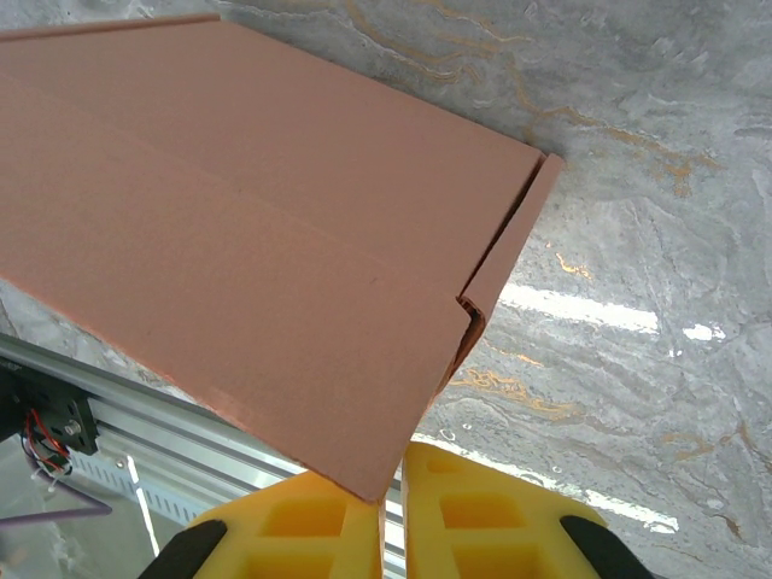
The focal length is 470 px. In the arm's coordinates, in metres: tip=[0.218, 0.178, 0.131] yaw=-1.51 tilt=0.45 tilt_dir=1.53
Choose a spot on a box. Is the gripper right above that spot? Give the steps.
Box: at (293, 235)
Spot straight below the gripper: (516, 270)
Error right in the picture ≈ -0.030 m
Error up in the picture ≈ 0.041 m
Picture right, in the arm's axes = (cos(yaw), sin(yaw)) = (cos(-1.51), sin(-1.51)) = (0.061, -0.998)
Picture up, in the arm's axes = (-sin(yaw), cos(yaw)) = (0.998, 0.061)
Move = error right × picture right + error up × picture up = -0.030 × (0.061, -0.998) + 0.041 × (0.998, 0.061) = (0.039, 0.032) m
Target = tip + move = (0.218, 0.178) + (0.039, 0.032) = (0.257, 0.210) m
Distance to move = √(0.039² + 0.032²) = 0.050 m
Lined up (within 0.02 m)? 0.050 ≥ 0.02, so no
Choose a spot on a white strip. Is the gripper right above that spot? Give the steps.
White strip: at (655, 521)
Spot straight below the gripper: (516, 270)
Error right in the picture ≈ 0.072 m
Error up in the picture ≈ -0.115 m
Picture right, in the arm's axes = (cos(yaw), sin(yaw)) = (cos(-1.51), sin(-1.51)) = (0.061, -0.998)
Picture up, in the arm's axes = (-sin(yaw), cos(yaw)) = (0.998, 0.061)
Move = error right × picture right + error up × picture up = 0.072 × (0.061, -0.998) + (-0.115) × (0.998, 0.061) = (-0.110, -0.079) m
Target = tip + move = (0.218, 0.178) + (-0.110, -0.079) = (0.108, 0.099) m
Distance to move = √((-0.110)² + (-0.079)²) = 0.135 m
Lined up (within 0.02 m)? 0.135 ≥ 0.02, so no
